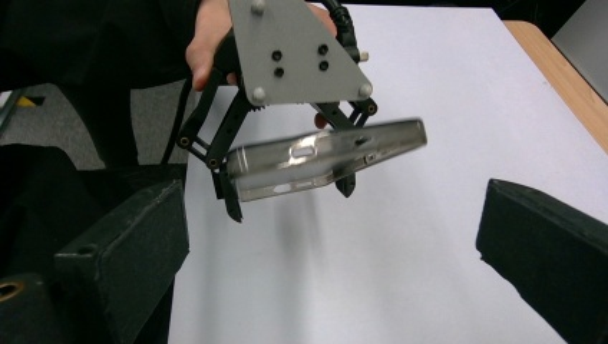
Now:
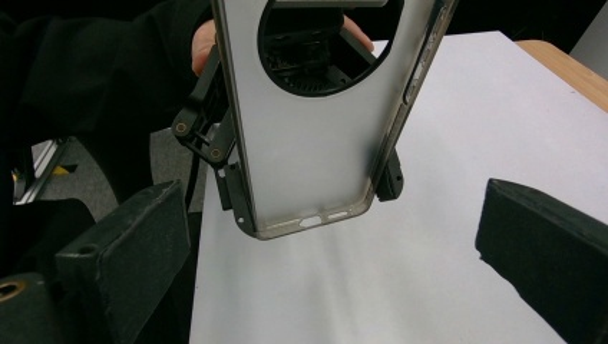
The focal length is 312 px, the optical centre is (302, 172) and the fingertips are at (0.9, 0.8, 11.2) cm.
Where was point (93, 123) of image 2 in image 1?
[82, 77]
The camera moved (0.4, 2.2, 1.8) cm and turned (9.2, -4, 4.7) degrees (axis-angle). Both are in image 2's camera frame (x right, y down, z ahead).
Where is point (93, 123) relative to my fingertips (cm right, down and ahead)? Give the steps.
Same point in image 1: (82, 77)
Lens distortion: small
With the camera's turn undone = (82, 77) rotated by (-9.2, 4, -4.7) degrees = (114, 148)
Disparity in y = 148 - 123 = 25 px
Pixels from centre = 148 - 172 = -24 px
Depth = (focal length * move down - pixels from centre * move ahead) / disparity = (312 * 2.2 - (-24) * 1.8) / 25 = (686.4 - (-43.2)) / 25 = 729.6 / 25 = 29.2 cm
Right of the camera = (x - centre x) * depth / focal length = (93 - 302) * 29.2 / 312 = -19.6 cm
Down from the camera = (y - centre y) * depth / focal length = (123 - 172) * 29.2 / 312 = -4.6 cm
From the fingertips = (right, down, depth) - fingertips = (-19.6, -4.6, 29.2) - (0.9, 0.8, 11.2) = (-20.5, -5.4, 18.0) cm
Is that point where the fingertips would close? no
